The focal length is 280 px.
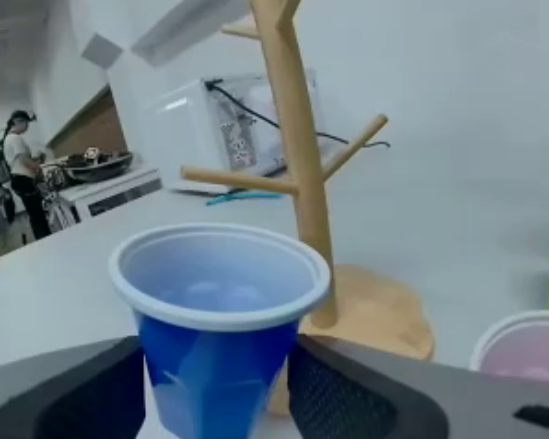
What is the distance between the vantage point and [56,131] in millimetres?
3462

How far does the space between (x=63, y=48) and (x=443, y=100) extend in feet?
11.68

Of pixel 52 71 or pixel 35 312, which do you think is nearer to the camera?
pixel 35 312

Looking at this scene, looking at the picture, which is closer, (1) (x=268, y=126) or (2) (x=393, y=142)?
(1) (x=268, y=126)

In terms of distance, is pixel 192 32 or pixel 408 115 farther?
pixel 192 32

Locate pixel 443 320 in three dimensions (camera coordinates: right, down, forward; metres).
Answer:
(0.134, 0.079, 0.206)

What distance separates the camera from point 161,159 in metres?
0.70

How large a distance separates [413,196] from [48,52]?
14.552 feet

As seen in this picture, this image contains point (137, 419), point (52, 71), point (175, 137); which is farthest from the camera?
point (52, 71)

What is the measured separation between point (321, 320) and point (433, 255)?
160 millimetres

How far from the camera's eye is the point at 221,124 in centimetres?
53.5

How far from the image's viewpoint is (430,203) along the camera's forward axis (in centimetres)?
40.2

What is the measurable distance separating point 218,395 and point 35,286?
0.44 meters

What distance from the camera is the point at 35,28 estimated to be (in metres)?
2.35

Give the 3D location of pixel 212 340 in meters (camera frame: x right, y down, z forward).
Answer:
(-0.018, 0.037, 0.079)

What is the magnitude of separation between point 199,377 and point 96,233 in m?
0.58

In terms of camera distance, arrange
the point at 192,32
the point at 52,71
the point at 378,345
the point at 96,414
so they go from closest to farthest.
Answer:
1. the point at 96,414
2. the point at 378,345
3. the point at 192,32
4. the point at 52,71

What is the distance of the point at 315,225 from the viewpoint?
0.578 feet

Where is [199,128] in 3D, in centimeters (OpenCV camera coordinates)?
(-14.9, -18.8, 53.5)

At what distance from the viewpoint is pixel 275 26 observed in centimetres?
13.0

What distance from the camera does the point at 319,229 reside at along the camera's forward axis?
17.8 centimetres

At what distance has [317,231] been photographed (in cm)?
17.8

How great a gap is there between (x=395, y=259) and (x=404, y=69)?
0.73 m
